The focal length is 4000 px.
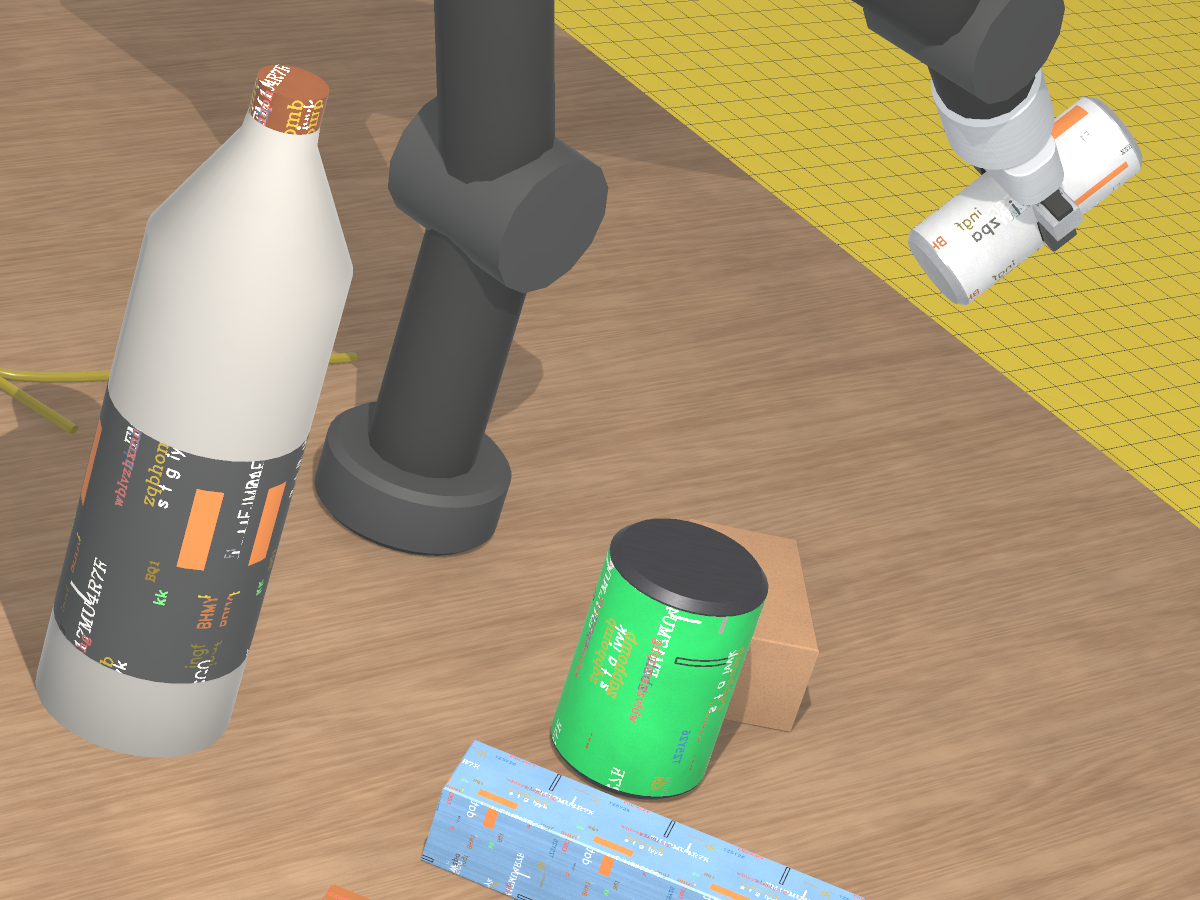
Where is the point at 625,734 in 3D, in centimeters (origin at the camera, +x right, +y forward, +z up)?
(1.1, 179.5, -12.8)

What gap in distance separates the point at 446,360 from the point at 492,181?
10.2cm

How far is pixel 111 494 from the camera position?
168.8 cm

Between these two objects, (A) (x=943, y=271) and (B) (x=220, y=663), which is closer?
(B) (x=220, y=663)

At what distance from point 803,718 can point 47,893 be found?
1.397ft

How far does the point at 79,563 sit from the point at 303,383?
135 millimetres

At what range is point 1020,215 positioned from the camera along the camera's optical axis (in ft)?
7.360

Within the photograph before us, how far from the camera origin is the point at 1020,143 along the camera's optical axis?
7.073 feet

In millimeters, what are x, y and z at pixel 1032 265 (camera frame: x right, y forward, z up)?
(427, 3948, 182)

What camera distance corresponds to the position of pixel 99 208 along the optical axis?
7.075 feet

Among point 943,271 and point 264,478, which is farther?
point 943,271

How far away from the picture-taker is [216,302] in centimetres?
162.8

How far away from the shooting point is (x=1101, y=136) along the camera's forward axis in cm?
224.7

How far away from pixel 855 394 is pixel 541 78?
446 millimetres

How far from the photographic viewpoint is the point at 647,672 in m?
1.778

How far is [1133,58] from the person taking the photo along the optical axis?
4485 millimetres

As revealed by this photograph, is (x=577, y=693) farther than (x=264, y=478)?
Yes

